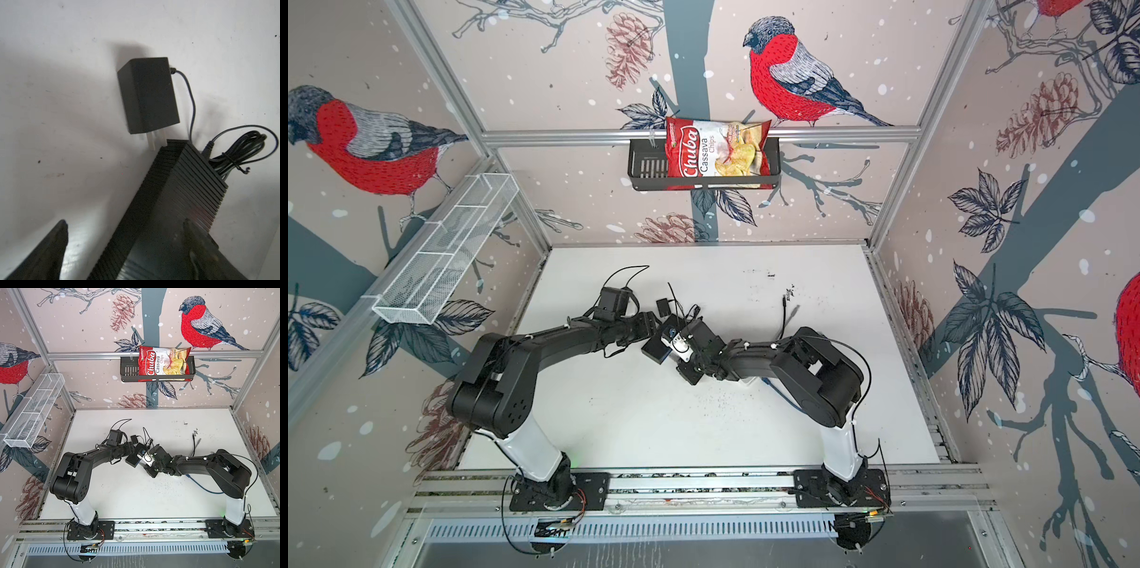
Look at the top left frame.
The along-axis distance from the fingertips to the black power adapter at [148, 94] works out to 5cm.
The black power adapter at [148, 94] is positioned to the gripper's right.
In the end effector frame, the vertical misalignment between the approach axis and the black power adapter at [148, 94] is 6cm up.
